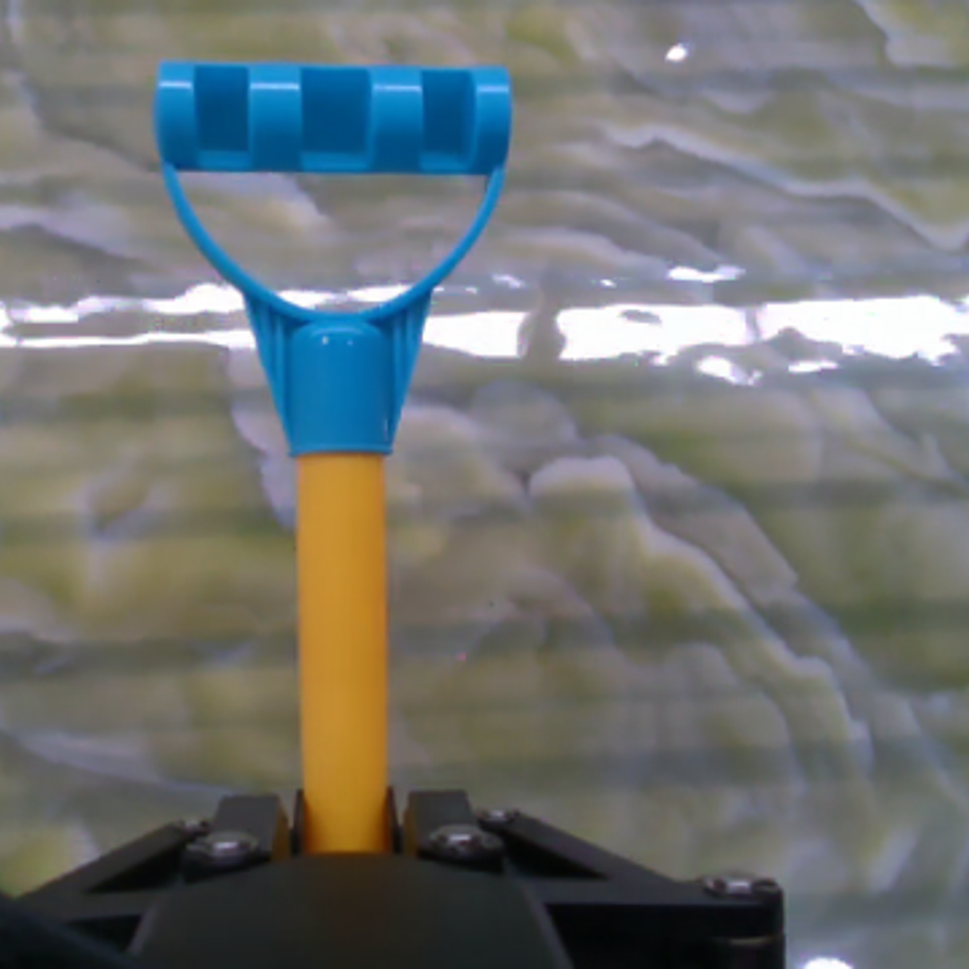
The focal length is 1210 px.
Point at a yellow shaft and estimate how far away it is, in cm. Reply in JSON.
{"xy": [343, 493], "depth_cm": 15.8}
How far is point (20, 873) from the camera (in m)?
0.320
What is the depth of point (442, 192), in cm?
41.1
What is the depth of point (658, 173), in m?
0.418
